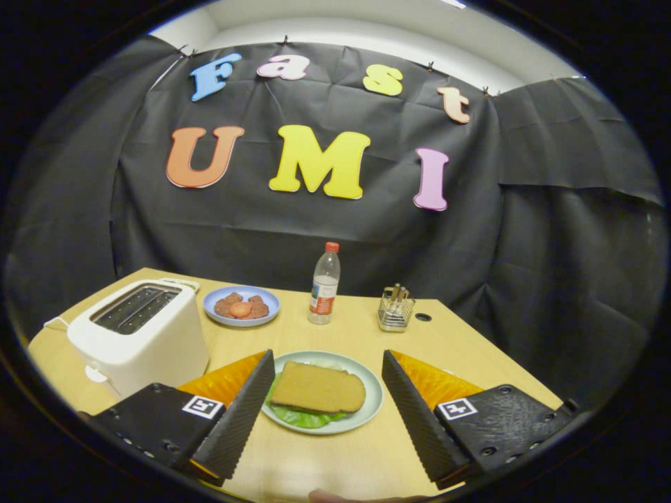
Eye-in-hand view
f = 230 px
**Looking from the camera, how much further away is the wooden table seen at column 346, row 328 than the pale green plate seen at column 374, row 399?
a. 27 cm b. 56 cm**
a

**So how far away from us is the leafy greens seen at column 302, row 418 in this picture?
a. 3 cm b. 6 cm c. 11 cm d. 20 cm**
d

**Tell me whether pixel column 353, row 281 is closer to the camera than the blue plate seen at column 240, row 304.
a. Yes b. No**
b

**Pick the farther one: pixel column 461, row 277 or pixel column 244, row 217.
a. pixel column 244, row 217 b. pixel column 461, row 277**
b

